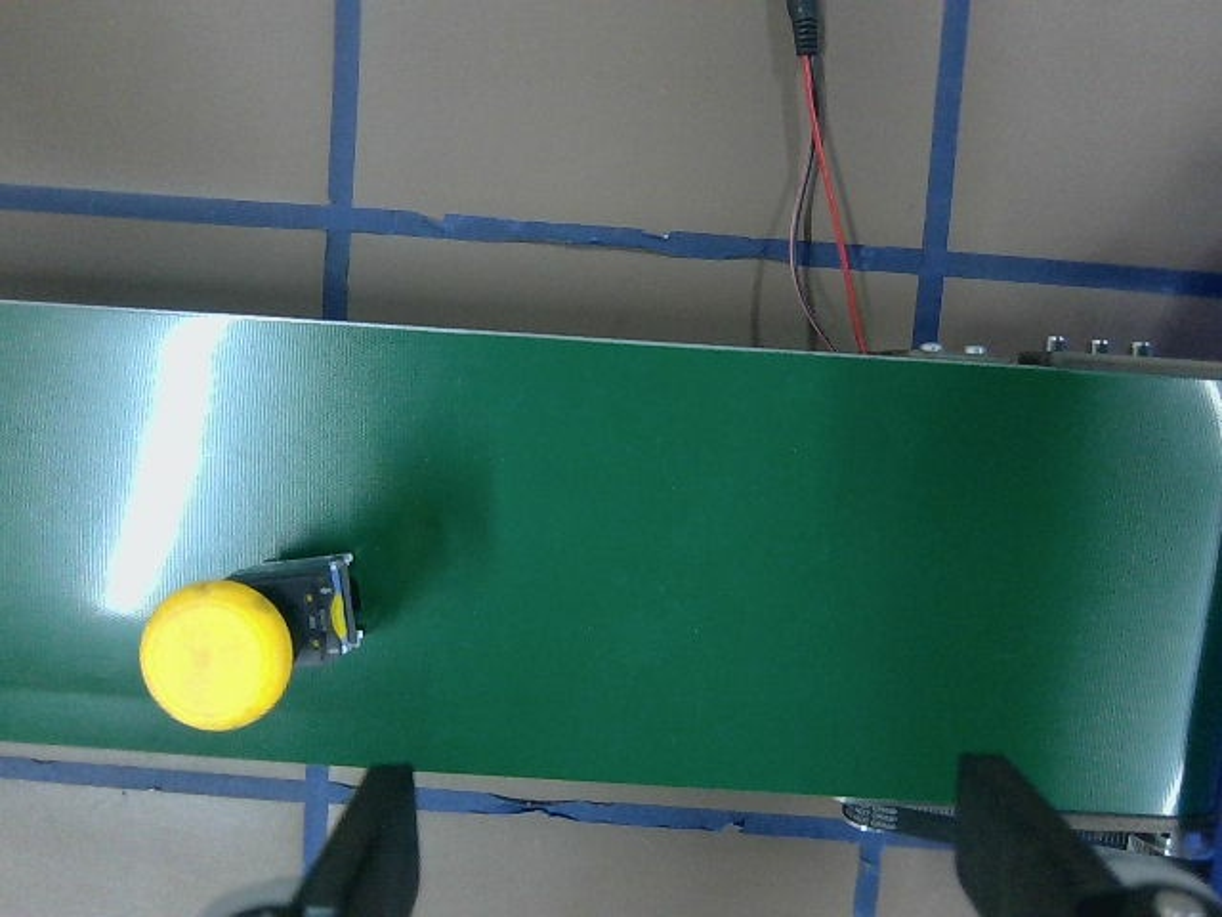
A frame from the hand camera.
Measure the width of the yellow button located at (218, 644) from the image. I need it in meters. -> 0.042 meters wide.
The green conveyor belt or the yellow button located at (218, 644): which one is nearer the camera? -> The yellow button is closer.
